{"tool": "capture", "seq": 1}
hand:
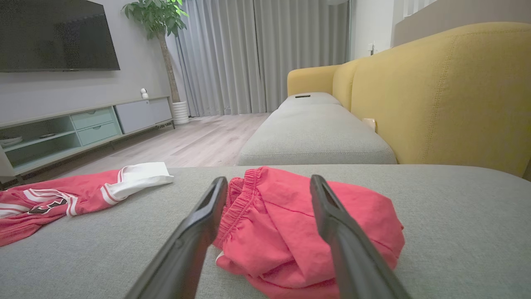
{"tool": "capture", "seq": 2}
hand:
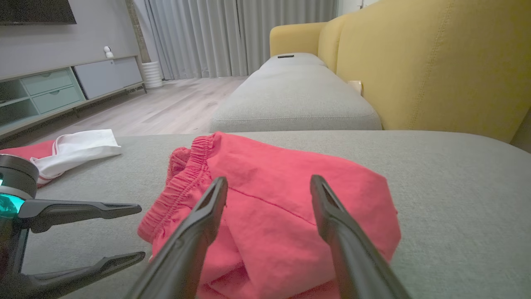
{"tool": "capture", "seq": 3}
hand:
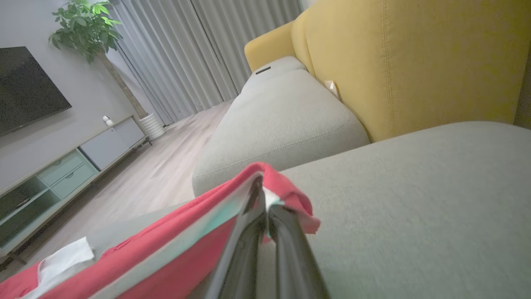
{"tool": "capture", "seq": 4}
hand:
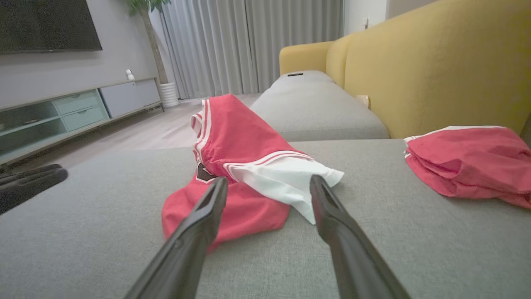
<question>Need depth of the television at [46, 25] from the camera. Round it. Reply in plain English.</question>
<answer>About 1.8 metres from the camera.</answer>
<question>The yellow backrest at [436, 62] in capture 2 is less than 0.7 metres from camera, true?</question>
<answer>yes</answer>
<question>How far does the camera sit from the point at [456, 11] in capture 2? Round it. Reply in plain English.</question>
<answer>About 0.4 metres from the camera.</answer>
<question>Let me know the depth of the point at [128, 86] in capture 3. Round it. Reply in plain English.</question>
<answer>Around 3.4 metres.</answer>
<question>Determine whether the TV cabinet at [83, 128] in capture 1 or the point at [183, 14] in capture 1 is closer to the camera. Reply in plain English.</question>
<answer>Pretty sure it's the TV cabinet at [83, 128] in capture 1.</answer>
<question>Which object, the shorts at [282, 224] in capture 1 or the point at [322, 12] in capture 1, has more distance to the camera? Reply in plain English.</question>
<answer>That would be the point at [322, 12] in capture 1.</answer>
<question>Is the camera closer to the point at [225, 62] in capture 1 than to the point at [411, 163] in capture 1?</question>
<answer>no</answer>
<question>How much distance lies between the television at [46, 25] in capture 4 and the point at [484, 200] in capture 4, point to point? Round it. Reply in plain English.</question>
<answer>Approximately 3.1 metres.</answer>
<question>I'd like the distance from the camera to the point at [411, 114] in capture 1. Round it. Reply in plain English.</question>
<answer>It's about 0.6 metres away.</answer>
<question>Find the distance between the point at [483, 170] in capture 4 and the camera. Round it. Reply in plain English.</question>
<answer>That's 0.2 metres.</answer>
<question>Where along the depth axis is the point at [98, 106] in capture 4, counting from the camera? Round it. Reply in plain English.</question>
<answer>Roughly 2.1 metres.</answer>
